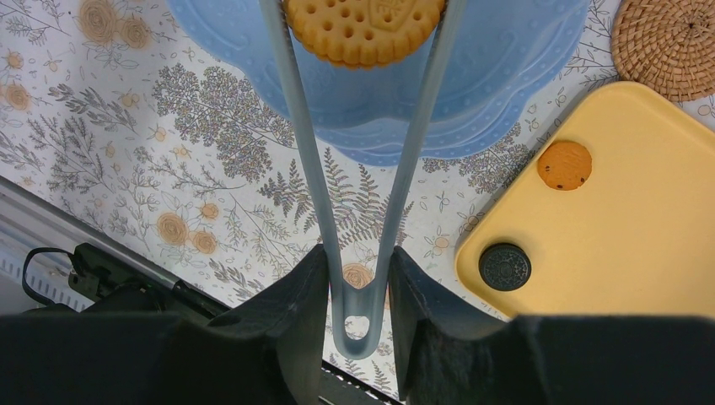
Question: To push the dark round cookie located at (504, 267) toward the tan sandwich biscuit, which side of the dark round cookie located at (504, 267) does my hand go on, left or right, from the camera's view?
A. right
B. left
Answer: A.

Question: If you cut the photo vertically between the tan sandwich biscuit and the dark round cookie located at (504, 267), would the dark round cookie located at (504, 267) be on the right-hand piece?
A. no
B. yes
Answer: B.

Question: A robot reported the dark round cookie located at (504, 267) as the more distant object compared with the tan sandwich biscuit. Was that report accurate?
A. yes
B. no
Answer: A.

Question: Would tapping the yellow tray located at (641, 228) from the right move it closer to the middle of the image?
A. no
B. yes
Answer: B.

